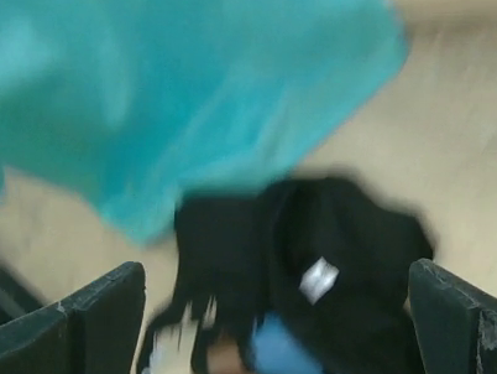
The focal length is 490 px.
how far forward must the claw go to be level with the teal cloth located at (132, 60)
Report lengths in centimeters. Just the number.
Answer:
27.5
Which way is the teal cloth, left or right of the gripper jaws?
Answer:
left
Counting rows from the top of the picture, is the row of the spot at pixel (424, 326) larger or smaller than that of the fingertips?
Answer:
larger
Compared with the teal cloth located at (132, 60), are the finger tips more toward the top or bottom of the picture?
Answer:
bottom
